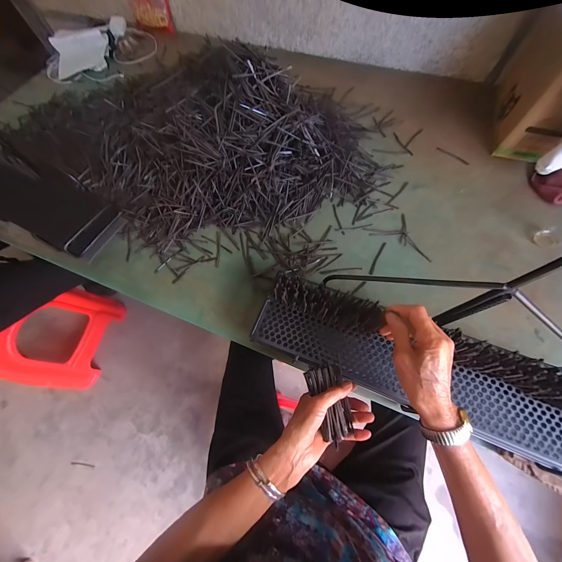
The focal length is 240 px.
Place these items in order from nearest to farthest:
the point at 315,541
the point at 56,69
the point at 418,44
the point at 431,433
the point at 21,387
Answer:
the point at 431,433 < the point at 315,541 < the point at 418,44 < the point at 56,69 < the point at 21,387

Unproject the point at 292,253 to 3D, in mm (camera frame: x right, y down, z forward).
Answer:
(28, -66, 582)

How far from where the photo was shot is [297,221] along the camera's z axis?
0.624m

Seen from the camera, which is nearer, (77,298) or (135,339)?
(77,298)

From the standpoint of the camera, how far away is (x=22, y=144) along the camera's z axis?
0.736 metres

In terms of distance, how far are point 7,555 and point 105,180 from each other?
55.13 inches

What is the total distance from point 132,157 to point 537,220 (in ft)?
3.420

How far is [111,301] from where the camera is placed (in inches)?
42.84

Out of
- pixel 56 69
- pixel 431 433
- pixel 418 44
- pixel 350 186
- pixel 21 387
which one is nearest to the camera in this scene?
pixel 431 433

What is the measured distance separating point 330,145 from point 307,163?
0.312 ft

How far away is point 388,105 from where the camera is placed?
762mm

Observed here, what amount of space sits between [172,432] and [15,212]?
0.983 m

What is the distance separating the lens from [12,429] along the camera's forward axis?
105.9 cm

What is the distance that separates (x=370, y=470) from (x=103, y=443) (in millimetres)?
1103

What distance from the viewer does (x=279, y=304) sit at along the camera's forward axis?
459 millimetres

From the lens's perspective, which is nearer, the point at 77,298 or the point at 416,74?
the point at 416,74

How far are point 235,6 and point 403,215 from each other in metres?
0.970

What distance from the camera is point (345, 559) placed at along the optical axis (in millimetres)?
315

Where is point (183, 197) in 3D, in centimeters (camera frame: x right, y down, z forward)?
(-24.3, -20.9, 60.0)

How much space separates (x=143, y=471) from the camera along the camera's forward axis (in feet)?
3.091

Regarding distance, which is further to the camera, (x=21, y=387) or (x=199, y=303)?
(x=21, y=387)

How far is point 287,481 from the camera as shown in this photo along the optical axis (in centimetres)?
30.3

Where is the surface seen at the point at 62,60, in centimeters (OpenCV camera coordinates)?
(-78.5, -79.4, 86.1)
